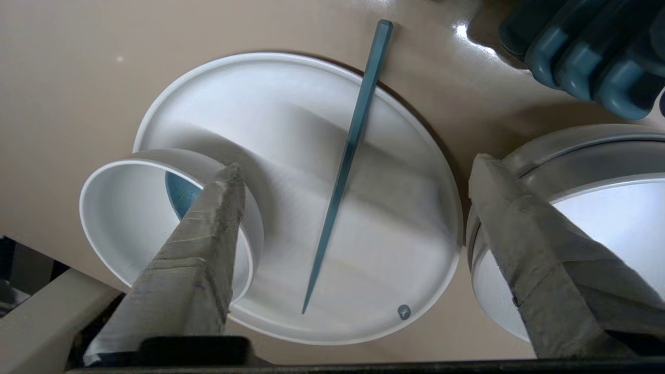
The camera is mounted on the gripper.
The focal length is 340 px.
1. Using depth, how far is the point at (173, 215) from the blue chopstick @ (345, 160)? [mm] Format: JSON
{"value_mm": 146}
2. Can you tell if the blue chopstick @ (345, 160) is more than 100 mm away from the camera? Format: JSON
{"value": true}
3. Taking 700 mm as the threshold, is the point at (364, 350) beyond it from the camera? Format: JSON
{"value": false}
4. Depth to the point at (453, 159), please. [mm] Format: JSON
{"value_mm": 209}
